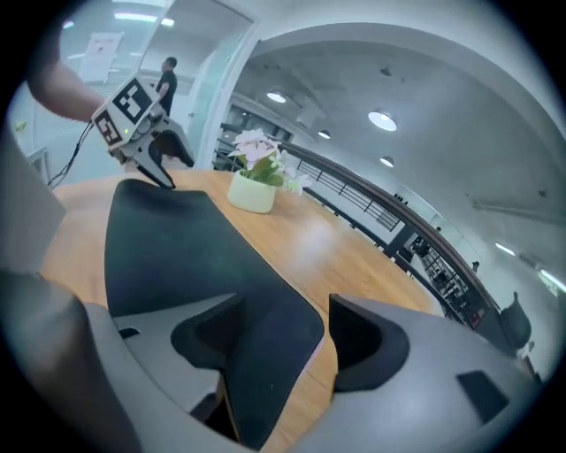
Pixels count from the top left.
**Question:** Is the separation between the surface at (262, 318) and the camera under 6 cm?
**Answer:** Nope.

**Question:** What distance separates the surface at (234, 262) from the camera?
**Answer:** 19.8 cm.

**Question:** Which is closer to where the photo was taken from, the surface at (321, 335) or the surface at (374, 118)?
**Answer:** The surface at (321, 335).

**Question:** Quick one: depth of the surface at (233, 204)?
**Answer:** 32.4 cm.

